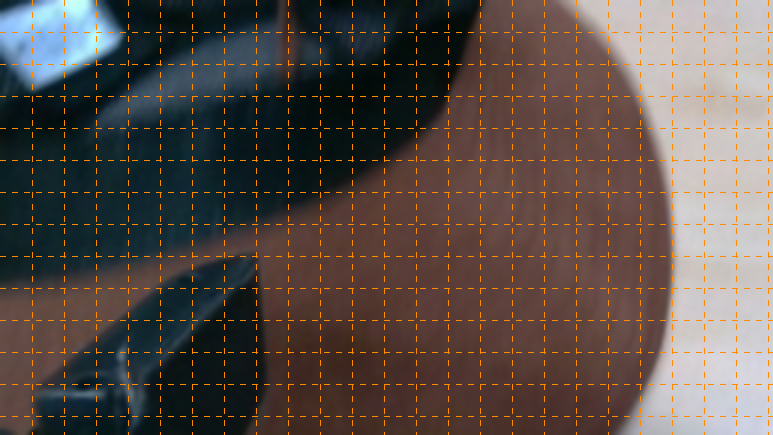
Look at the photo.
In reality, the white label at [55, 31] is 4.2 centimeters wide.
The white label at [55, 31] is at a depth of 25.0 centimeters.
